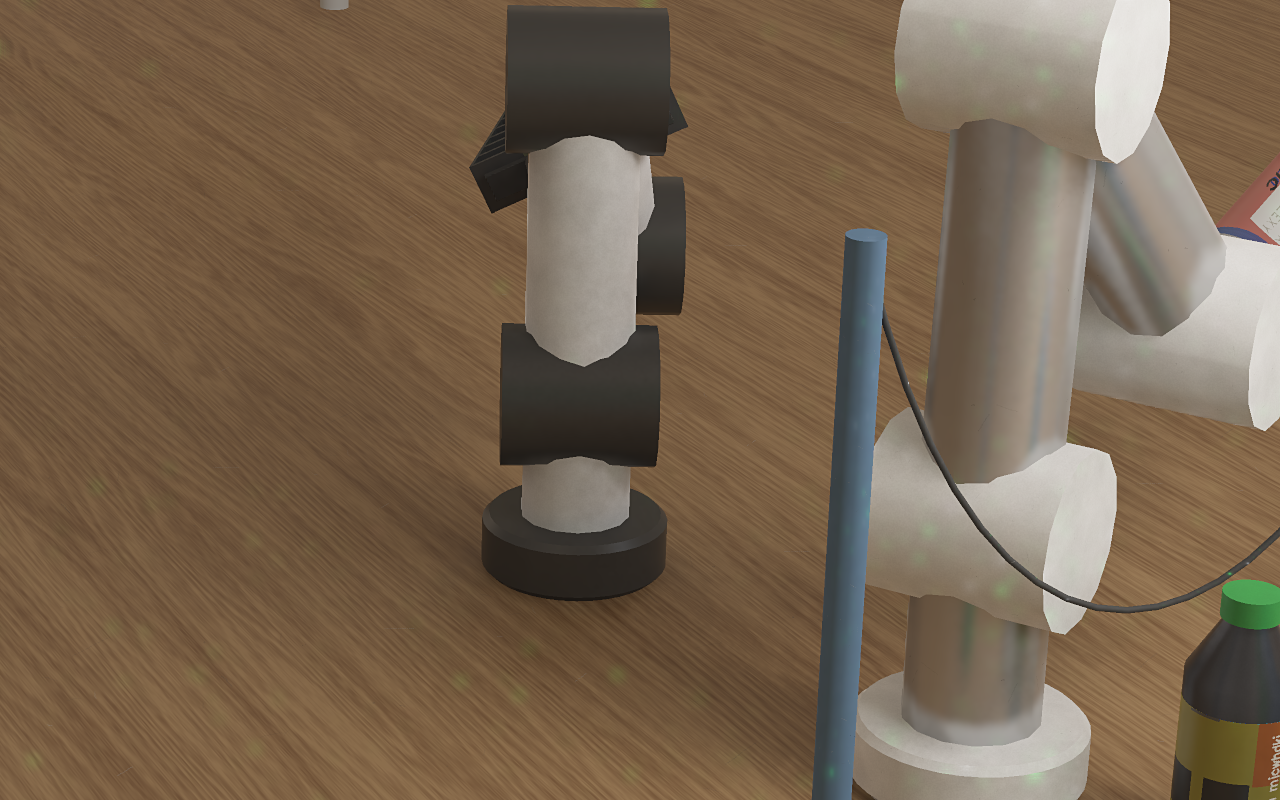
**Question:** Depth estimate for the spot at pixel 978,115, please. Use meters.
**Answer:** From the lens, the spot at pixel 978,115 is about 1.53 metres away.

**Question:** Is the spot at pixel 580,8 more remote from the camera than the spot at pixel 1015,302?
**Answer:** Yes.

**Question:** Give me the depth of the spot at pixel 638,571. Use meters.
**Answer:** The estimated depth of the spot at pixel 638,571 from the camera is 1.87 metres.

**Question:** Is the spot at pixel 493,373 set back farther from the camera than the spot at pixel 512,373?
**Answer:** Yes.

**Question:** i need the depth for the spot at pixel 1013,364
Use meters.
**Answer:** The distance from the camera to the spot at pixel 1013,364 is 1.56 metres.

